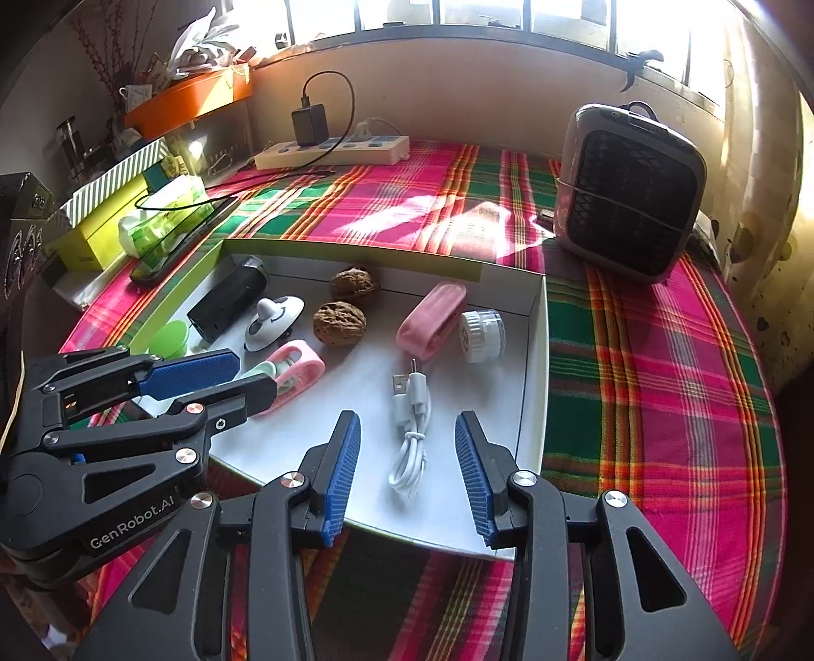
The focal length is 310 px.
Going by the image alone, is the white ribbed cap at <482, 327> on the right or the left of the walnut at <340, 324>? Right.
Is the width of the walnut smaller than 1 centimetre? No.
